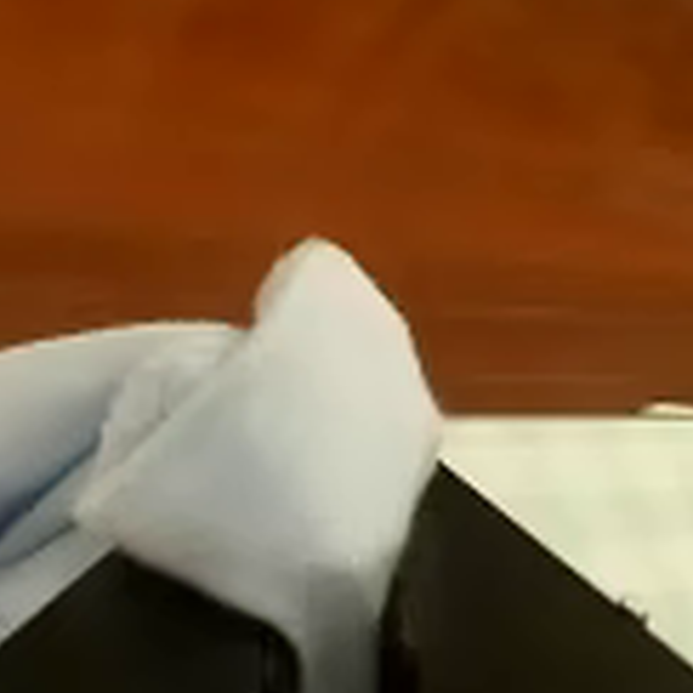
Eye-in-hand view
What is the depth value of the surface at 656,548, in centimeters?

94.5 centimetres

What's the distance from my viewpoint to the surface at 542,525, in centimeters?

89.9 centimetres

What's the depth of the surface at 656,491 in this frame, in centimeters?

97.8 centimetres

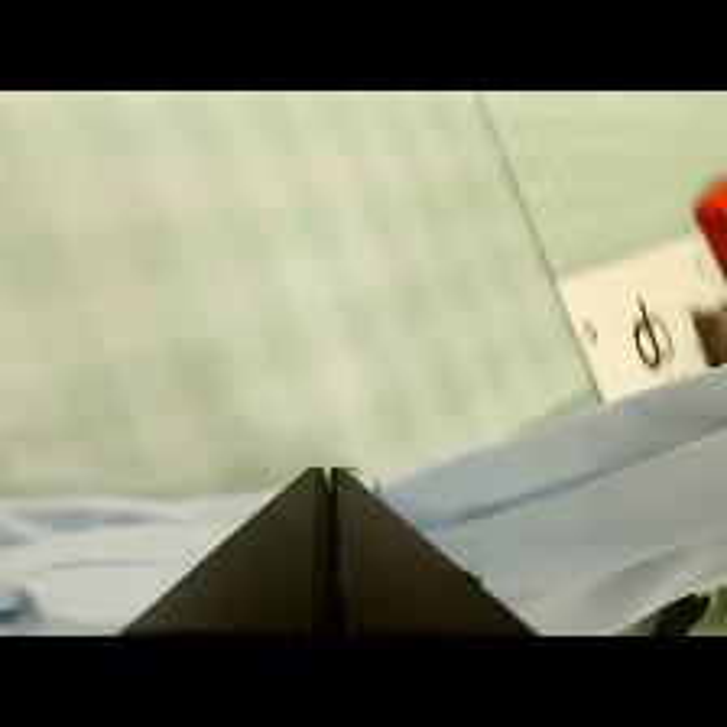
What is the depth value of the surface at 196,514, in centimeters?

45.8 centimetres

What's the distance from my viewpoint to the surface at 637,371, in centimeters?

86.5 centimetres

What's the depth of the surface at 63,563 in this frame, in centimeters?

39.8 centimetres

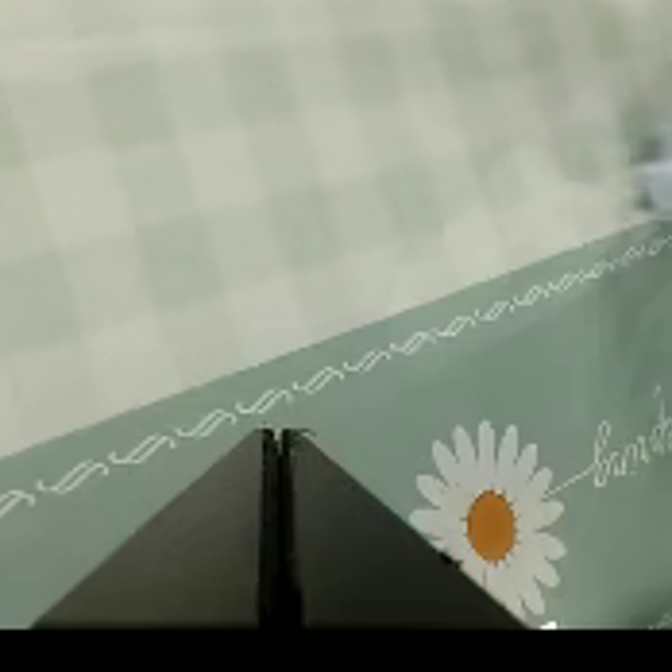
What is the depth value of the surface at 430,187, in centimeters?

54.3 centimetres

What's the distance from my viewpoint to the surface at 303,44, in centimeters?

50.3 centimetres

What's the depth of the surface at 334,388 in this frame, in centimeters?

48.2 centimetres

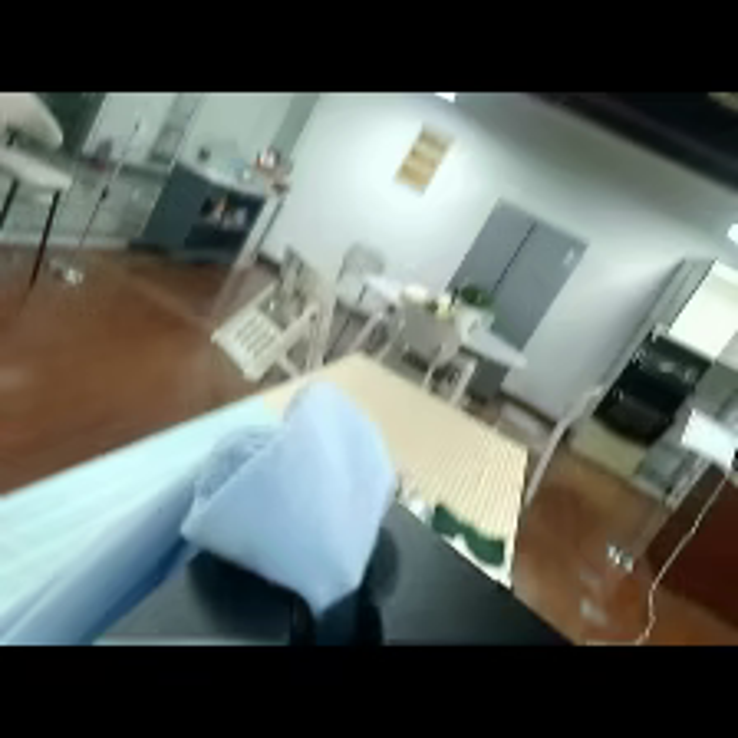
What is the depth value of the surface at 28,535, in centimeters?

108.5 centimetres

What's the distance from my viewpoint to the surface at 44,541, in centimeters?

108.9 centimetres

